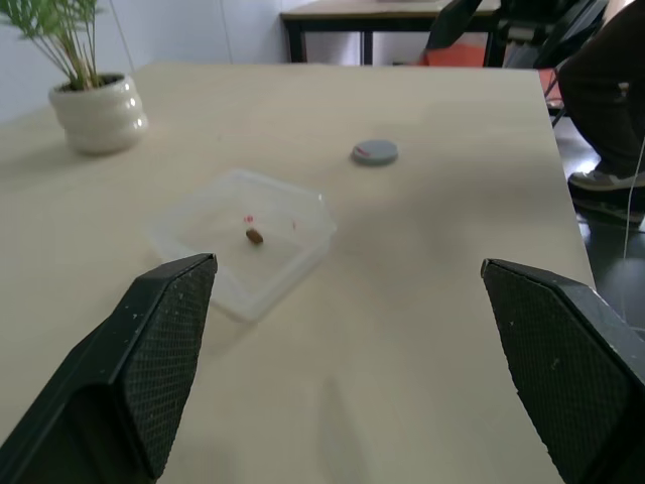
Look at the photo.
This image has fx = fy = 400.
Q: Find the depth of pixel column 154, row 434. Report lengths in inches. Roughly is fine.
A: 3 in, roughly.
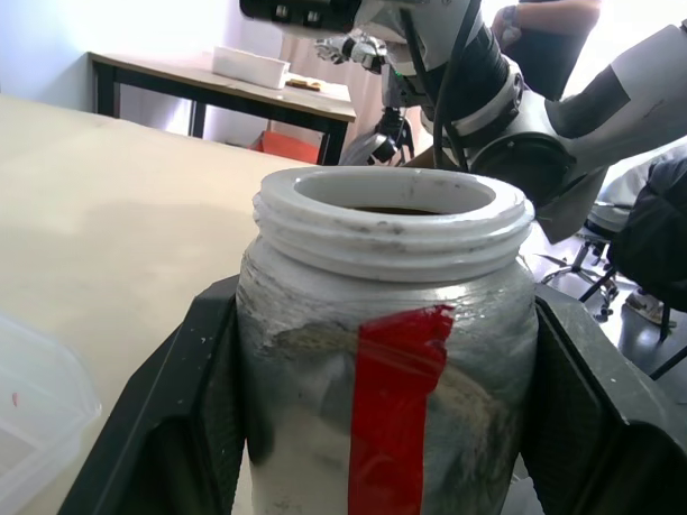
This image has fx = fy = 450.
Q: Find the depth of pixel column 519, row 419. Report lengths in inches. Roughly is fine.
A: 3 in, roughly.
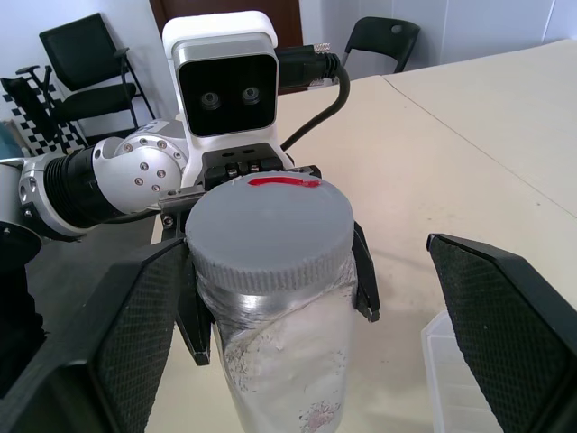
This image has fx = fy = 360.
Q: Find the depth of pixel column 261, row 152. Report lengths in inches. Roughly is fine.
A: 7 in, roughly.
